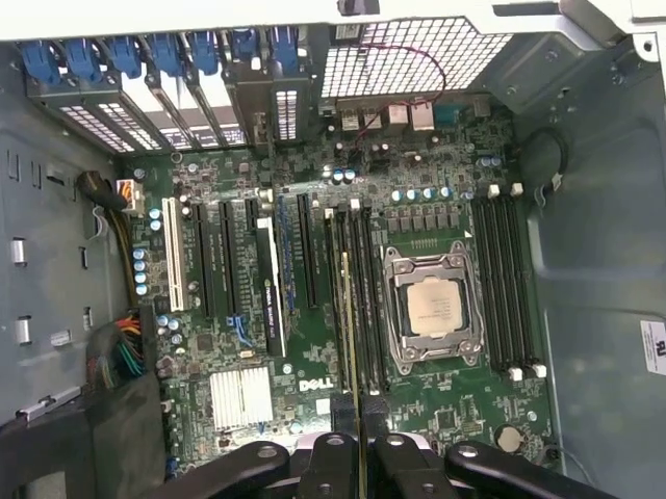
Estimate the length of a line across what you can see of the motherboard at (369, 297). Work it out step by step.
Actual size ≈ 30.4 cm
Edges: (157, 321), (532, 280)
Size in pixels = √((532 − 157)² + (321 − 280)²) = 377 px
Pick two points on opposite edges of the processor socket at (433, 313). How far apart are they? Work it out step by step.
Actual size ≈ 8.2 cm
Edges: (429, 256), (437, 357)
Size in pixels = √((437 − 429)² + (357 − 256)²) = 101 px
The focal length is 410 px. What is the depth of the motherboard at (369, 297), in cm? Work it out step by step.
Depth = focal length × actual size / size in pixels = 410 × 30.4 / 377 = 33.1 cm
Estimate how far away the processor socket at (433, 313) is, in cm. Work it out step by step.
Depth = focal length × actual size / size in pixels = 410 × 8.2 / 101 = 33.3 cm
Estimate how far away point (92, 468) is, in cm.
19.9
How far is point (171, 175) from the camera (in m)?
0.326
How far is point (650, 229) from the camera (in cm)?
23.1
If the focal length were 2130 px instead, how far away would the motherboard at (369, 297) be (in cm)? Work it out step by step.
Depth = focal length × actual size / size in pixels = 2130 × 30.4 / 377 = 171.8 cm
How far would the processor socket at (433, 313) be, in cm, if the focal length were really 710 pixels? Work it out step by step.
Depth = focal length × actual size / size in pixels = 710 × 8.2 / 101 = 57.6 cm
